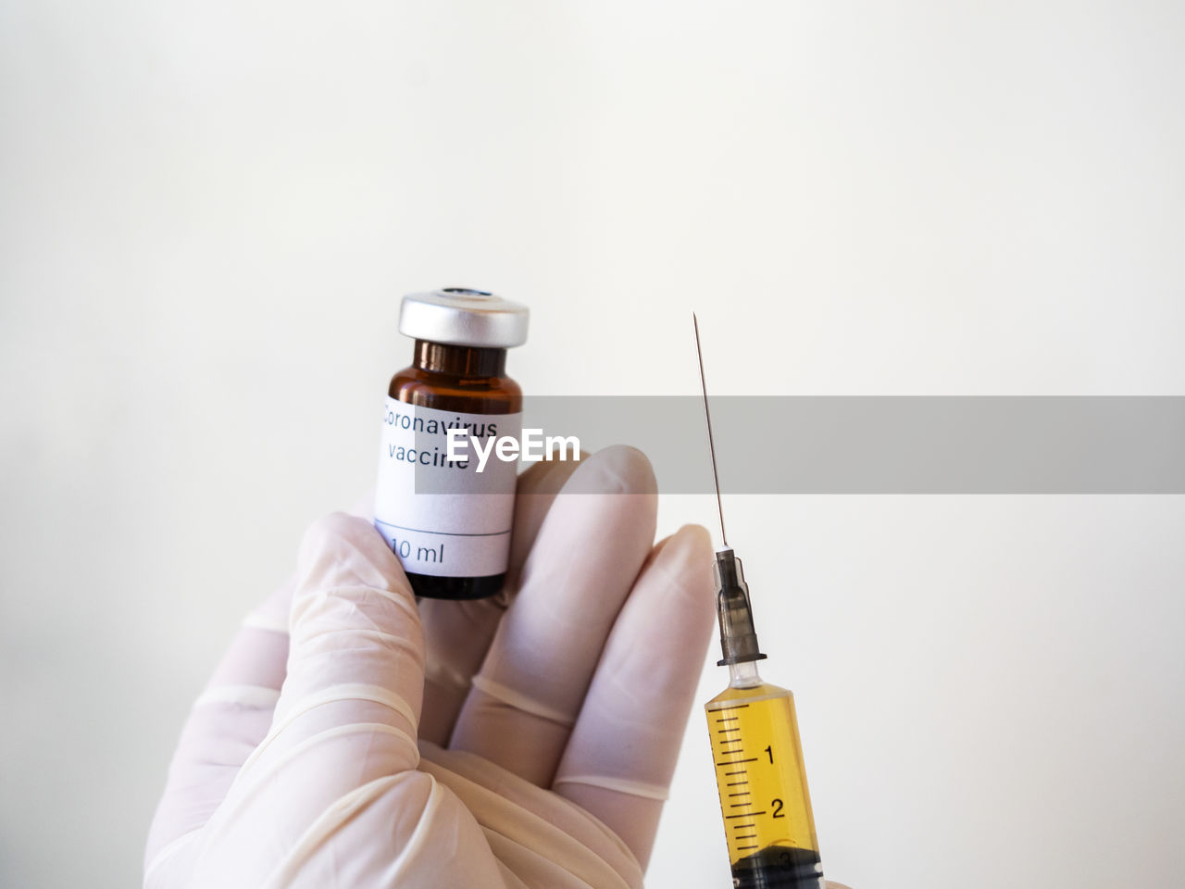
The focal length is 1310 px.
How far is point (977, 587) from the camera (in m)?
0.255
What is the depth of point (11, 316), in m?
0.281
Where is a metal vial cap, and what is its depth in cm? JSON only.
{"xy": [464, 318], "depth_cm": 21.1}
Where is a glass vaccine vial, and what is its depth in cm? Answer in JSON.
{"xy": [417, 444], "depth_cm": 21.6}
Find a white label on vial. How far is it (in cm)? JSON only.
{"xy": [443, 492], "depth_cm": 21.9}
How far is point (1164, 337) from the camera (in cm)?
24.1
